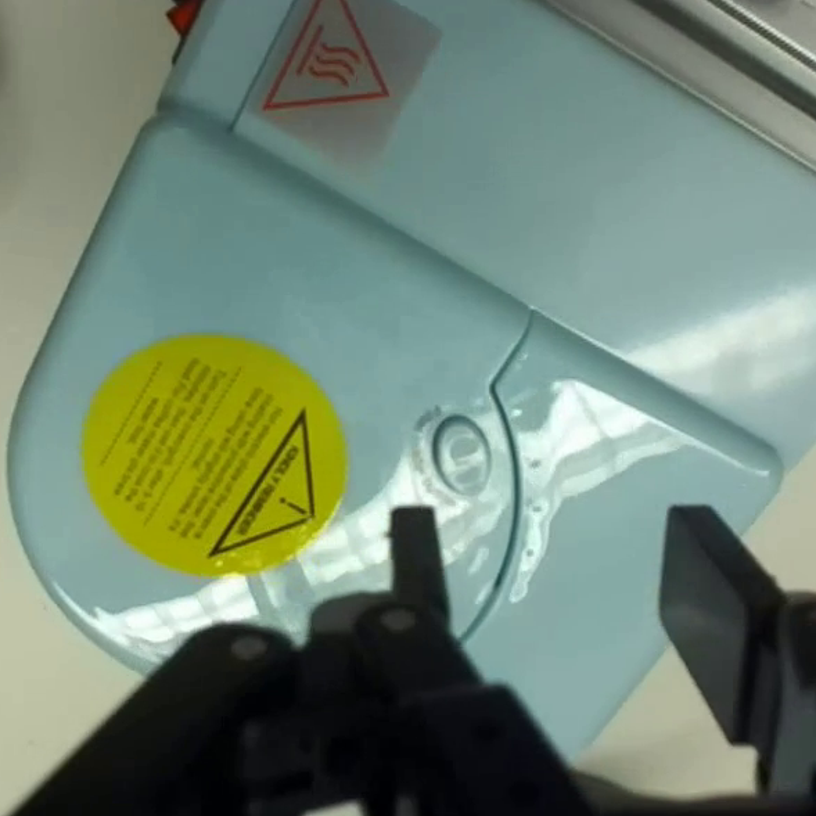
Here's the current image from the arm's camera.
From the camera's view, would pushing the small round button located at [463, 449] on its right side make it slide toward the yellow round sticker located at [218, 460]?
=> yes
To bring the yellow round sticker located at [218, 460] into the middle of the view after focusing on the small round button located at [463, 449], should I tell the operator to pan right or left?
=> left
